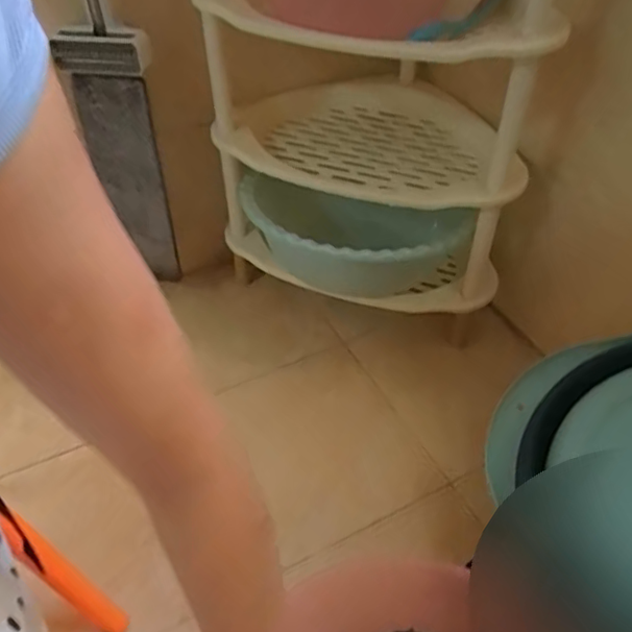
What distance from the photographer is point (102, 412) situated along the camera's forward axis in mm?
282

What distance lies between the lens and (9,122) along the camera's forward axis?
0.202 m

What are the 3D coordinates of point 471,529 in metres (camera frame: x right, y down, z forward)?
(0.201, 0.275, 0.774)

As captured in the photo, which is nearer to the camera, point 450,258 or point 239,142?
point 239,142

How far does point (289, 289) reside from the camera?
1.087 m

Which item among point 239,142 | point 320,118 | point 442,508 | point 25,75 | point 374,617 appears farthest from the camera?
point 320,118

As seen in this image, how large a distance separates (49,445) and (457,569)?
0.608m

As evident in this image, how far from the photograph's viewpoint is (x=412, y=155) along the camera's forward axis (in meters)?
0.920

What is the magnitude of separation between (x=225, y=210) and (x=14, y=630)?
75.8cm

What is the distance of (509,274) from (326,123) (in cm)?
41.1

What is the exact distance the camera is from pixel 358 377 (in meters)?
0.963

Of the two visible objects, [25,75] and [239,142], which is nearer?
[25,75]

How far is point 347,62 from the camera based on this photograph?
1.008 metres

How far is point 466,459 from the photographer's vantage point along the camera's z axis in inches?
33.08

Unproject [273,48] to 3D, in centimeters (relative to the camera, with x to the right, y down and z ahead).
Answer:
(-6.1, -38.4, 86.0)

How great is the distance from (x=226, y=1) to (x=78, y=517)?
728 mm

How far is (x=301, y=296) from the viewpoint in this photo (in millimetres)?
1074

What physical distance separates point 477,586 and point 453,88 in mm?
725

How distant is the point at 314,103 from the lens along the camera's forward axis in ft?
3.226

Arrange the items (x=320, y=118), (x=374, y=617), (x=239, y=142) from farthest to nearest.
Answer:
(x=320, y=118) > (x=239, y=142) > (x=374, y=617)

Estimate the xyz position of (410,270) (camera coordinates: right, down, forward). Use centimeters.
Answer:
(15.9, -7.6, 100.6)

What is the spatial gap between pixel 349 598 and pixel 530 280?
58.6 cm

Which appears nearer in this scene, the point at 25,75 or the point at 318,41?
the point at 25,75
